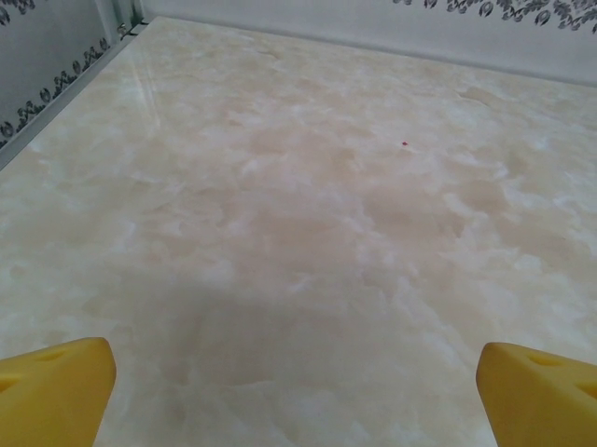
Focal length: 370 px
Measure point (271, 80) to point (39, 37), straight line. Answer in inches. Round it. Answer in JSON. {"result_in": 9}
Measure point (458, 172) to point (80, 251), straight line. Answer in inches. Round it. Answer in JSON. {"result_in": 11}
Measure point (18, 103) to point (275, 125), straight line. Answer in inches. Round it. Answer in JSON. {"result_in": 10}
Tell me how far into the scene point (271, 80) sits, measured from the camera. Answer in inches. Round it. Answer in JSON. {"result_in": 14}
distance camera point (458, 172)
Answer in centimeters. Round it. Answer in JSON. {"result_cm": 29}
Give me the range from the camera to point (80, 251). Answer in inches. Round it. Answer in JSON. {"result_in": 9}
